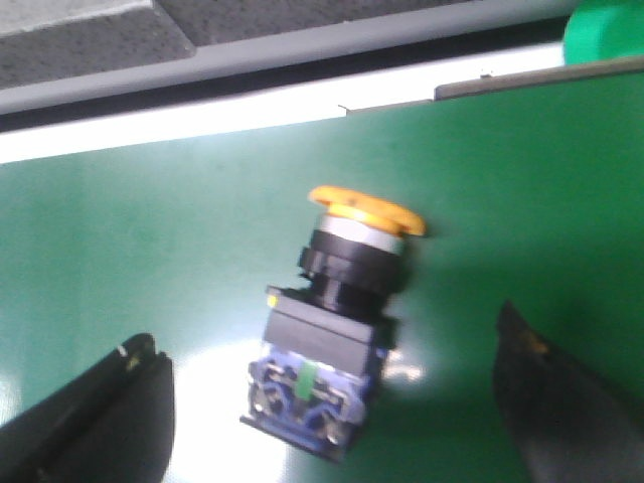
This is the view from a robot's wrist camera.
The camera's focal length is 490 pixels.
Input: To grab the button @ (337, 322) from the side while staying clear of the green roller @ (604, 30), approach from its left or right side, camera's view?
Output: Left.
Input: If the button @ (337, 322) tows the green roller @ (604, 30) behind it, which way is the pair heading in the image, left or right?
Output: Left.
Input: If both were identical tools, which would look smaller to this wrist camera, the button @ (337, 322) or the green roller @ (604, 30)?
Output: The green roller.
Input: Leaving out the nearer of the button @ (337, 322) and the green roller @ (604, 30) to the camera, is the green roller @ (604, 30) the one left?
Output: Yes.
